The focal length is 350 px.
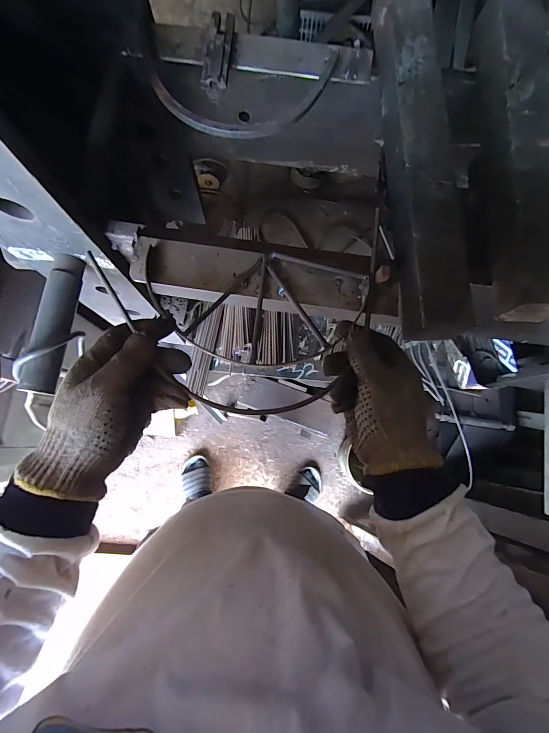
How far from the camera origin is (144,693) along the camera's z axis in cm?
19.8

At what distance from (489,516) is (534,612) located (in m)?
0.688

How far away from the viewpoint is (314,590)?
0.838ft

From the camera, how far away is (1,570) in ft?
0.804

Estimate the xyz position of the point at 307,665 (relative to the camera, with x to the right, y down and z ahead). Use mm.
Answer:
(20, 183, 212)

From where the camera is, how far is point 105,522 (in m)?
1.169

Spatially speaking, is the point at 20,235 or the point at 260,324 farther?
the point at 260,324

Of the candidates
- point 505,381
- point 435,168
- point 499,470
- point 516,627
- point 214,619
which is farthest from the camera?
point 499,470

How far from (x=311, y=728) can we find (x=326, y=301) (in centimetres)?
30.9

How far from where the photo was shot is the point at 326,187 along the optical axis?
4.645 feet

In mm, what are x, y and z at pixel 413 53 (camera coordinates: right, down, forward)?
(147, -330, 367)

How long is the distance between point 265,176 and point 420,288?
1345mm

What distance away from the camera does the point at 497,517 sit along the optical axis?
2.777ft

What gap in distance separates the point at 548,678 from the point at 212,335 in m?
0.817

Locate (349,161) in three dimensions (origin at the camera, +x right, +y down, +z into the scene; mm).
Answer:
(122, -335, 568)

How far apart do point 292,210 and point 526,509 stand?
133.7 centimetres

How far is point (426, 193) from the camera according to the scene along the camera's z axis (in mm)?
336

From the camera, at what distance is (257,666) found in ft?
0.696

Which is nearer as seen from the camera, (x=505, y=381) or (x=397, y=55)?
(x=397, y=55)

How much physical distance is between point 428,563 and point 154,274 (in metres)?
0.362

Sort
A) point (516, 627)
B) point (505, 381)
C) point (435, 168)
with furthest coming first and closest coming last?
1. point (505, 381)
2. point (435, 168)
3. point (516, 627)

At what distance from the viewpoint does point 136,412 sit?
0.310 meters

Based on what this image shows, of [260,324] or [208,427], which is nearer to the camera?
[260,324]
